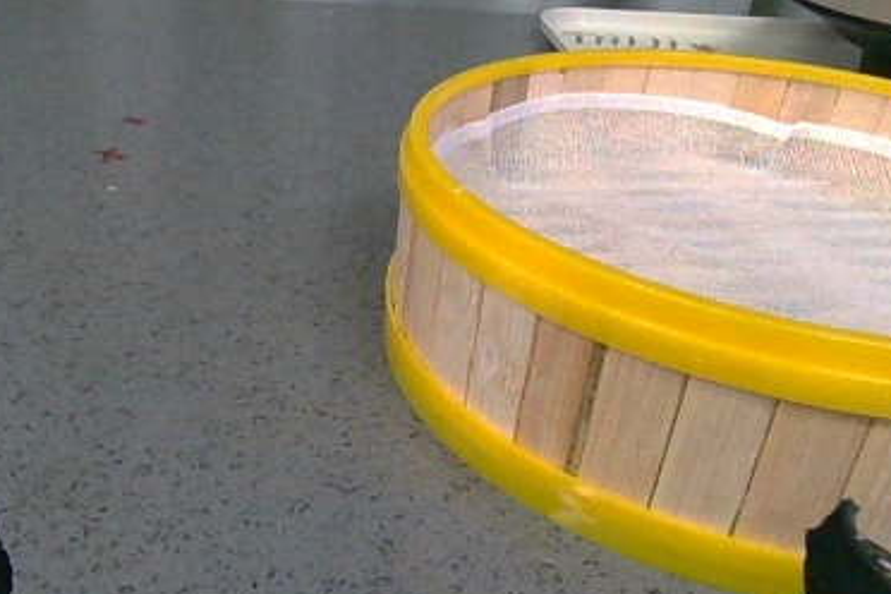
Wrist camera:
Only counting the approach direction, the steamer basket located at 688,427 is forward of the fingertip plane by 9.0 cm.
Measured sideways from the fingers, the position of the steamer basket located at 688,427 is 7.1 cm to the right.
